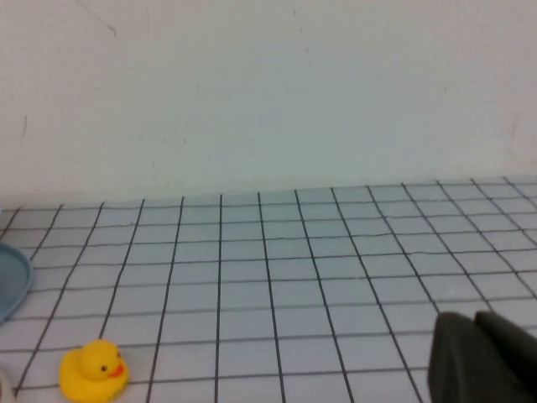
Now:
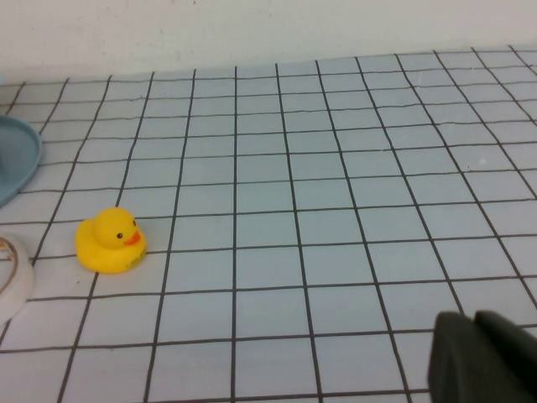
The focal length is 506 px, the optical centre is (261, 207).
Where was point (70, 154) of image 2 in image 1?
[60, 280]
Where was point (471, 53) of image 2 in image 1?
[436, 186]
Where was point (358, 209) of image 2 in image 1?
[337, 337]
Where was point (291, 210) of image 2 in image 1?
[272, 338]
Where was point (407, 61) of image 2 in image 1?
[378, 193]
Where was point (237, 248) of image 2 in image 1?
[219, 377]
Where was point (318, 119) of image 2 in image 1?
[298, 246]
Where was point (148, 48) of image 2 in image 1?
[141, 178]
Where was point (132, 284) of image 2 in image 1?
out of view
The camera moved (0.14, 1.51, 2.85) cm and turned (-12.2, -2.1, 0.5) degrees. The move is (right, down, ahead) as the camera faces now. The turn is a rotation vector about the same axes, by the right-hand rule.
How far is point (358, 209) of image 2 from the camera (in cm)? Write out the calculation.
Match in image 1: (337, 337)
Lens distortion: small
With the camera's turn undone = (337, 337) rotated by (12.2, 2.1, -0.5) degrees = (354, 226)
Parallax in y = 226 - 209 = 17 px
Pixels from centre = 226 - 207 = 19 px
Depth = (focal length * move down - pixels from centre * move ahead) / parallax = (506 * 1.51 - 19 * 2.85) / 17 = (764.06 - 54.15) / 17 = 709.91 / 17 = 41.8 cm
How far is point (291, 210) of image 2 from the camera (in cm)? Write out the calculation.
Match in image 1: (272, 338)
Lens distortion: small
With the camera's turn undone = (272, 338) rotated by (12.2, 2.1, -0.5) degrees = (291, 227)
Parallax in y = 227 - 210 = 17 px
Pixels from centre = 227 - 207 = 20 px
Depth = (focal length * move down - pixels from centre * move ahead) / parallax = (506 * 1.51 - 20 * 2.85) / 17 = (764.06 - 57) / 17 = 707.06 / 17 = 41.6 cm
